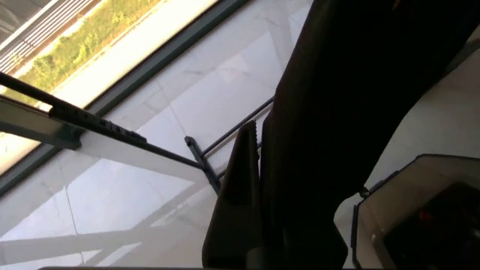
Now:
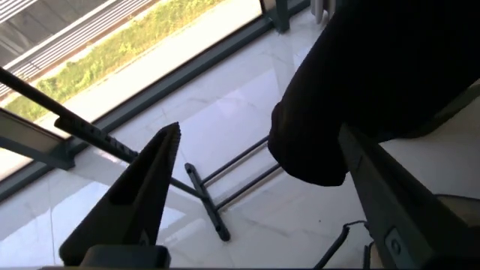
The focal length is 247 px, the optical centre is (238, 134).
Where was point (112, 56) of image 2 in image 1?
[105, 28]
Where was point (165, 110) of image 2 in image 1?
[161, 85]
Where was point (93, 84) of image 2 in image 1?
[90, 59]
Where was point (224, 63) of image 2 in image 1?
[217, 31]
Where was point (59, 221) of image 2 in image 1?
[75, 196]
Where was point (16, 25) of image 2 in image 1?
[2, 1]
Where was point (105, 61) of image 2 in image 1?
[99, 34]
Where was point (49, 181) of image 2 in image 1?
[60, 160]
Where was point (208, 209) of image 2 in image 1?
[210, 179]
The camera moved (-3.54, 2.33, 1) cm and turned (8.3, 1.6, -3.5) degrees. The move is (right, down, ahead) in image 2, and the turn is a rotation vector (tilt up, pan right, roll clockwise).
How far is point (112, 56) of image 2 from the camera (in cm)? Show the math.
Match in image 1: (105, 28)
Lens distortion: small
Corrected for the turn = (105, 28) rotated by (-8.3, -1.6, 3.5) degrees = (109, 59)
Parallax in x = 109 - 112 = -3 px, too small to triangulate
Depth by eye: about 269.6 cm
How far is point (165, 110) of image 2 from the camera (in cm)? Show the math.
Match in image 1: (161, 85)
Lens distortion: small
Corrected for the turn = (161, 85) rotated by (-8.3, -1.6, 3.5) degrees = (157, 116)
Parallax in x = 157 - 165 = -8 px, too small to triangulate
Depth by eye: about 109.5 cm
